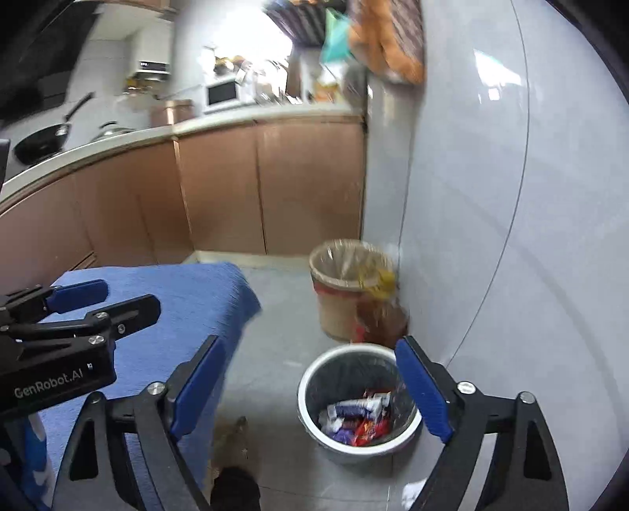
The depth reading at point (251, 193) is 102.9 cm.
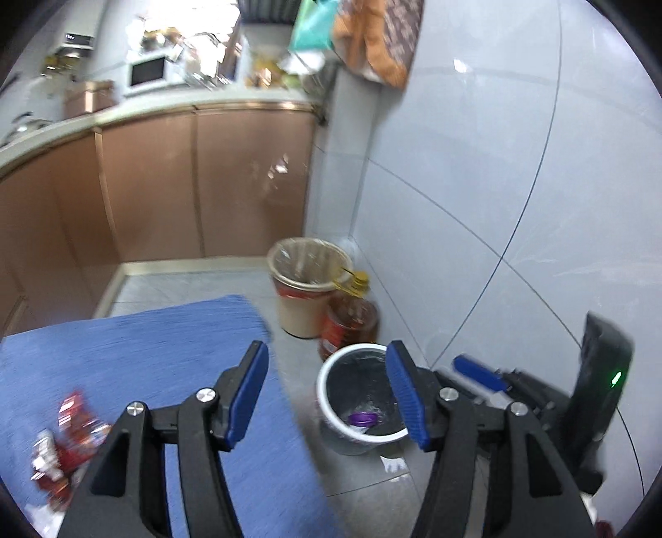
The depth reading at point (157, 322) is 30.1 cm.
